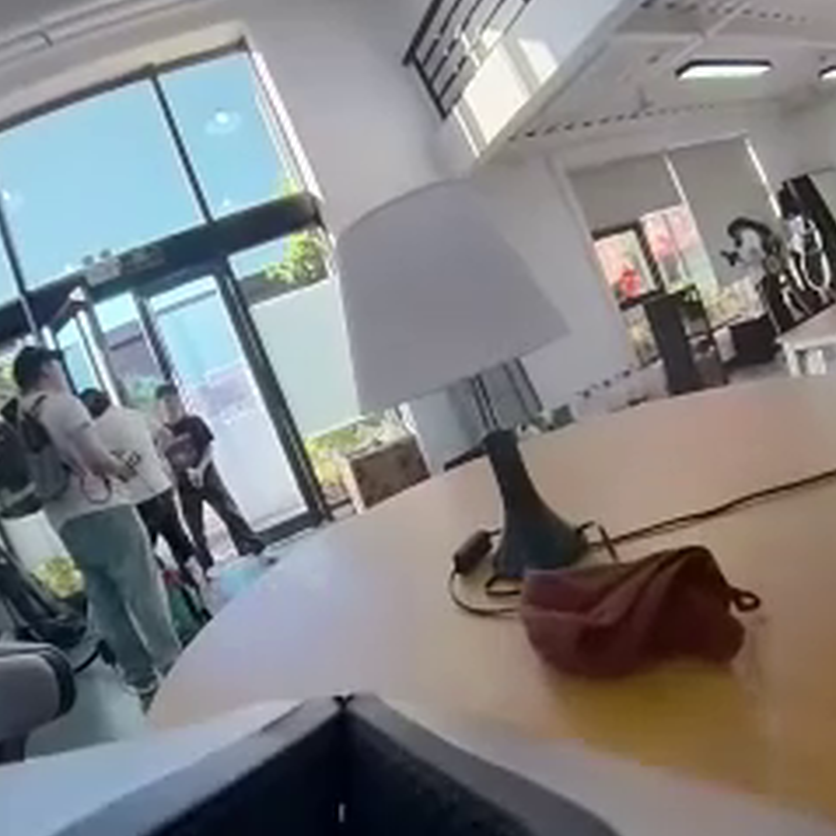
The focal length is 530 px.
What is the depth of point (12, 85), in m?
3.270
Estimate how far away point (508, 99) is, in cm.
305.7
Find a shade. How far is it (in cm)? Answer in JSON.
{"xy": [442, 306], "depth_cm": 39.2}
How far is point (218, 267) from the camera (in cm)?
395.5
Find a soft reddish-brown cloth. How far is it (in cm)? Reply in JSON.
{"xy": [606, 617], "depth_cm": 27.5}
